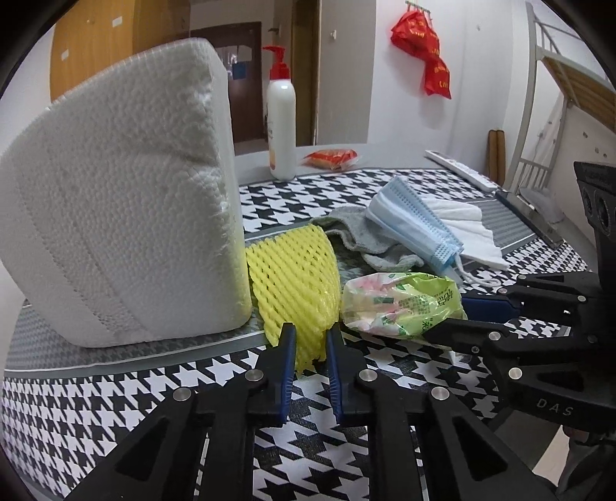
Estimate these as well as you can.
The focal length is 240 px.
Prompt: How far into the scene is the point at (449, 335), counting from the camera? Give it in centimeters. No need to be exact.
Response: Around 11 cm.

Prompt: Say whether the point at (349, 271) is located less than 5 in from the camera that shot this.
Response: no

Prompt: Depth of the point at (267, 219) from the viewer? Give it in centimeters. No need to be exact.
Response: The point at (267, 219) sits about 25 cm away.

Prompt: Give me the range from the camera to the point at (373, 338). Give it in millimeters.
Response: Its depth is about 150 mm.

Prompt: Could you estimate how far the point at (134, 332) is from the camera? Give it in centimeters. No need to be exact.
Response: The camera is 12 cm from the point at (134, 332).

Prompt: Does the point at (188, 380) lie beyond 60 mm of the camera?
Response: yes

